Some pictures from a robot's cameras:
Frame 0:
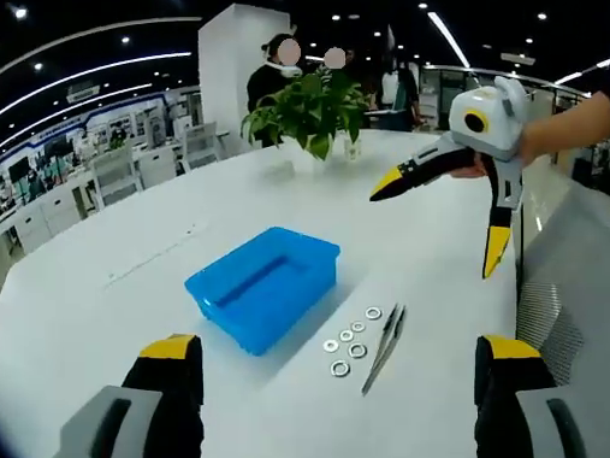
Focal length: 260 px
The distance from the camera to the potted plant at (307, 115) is 667 millimetres.
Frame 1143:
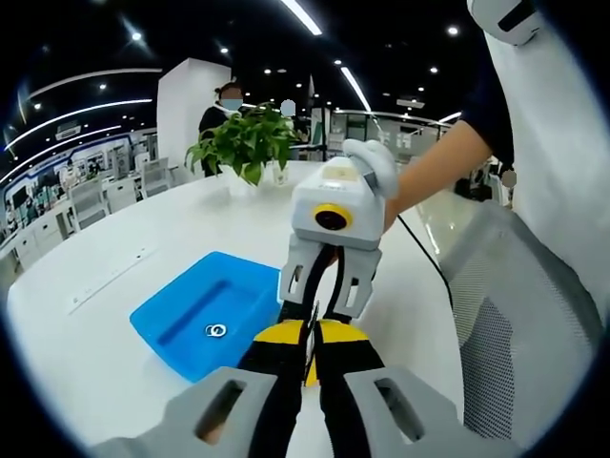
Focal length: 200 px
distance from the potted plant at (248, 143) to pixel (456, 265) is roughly 596 millimetres
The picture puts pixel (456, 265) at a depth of 299 millimetres.
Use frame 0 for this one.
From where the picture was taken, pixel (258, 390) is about 207 millimetres away.
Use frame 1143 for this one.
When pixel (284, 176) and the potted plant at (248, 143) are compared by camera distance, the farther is pixel (284, 176).
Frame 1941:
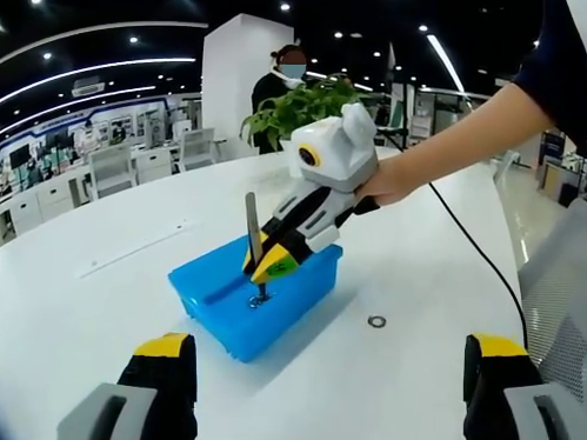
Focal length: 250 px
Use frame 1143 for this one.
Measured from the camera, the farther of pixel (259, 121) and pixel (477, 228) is pixel (259, 121).
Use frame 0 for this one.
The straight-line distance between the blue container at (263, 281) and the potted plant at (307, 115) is 509 millimetres.
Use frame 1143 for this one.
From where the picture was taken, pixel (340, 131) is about 5050 millimetres away.
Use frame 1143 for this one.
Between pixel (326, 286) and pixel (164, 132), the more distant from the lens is pixel (164, 132).
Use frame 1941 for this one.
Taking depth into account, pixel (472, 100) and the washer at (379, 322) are 5794 millimetres apart.
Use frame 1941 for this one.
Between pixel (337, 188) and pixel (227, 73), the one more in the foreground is pixel (337, 188).
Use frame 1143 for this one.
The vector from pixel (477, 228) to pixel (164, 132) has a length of 3927 millimetres.
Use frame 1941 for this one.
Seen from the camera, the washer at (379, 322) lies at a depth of 232 millimetres.
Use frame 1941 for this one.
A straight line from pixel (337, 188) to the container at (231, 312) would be 176 millimetres long.
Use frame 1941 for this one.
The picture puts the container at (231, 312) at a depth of 257 millimetres.
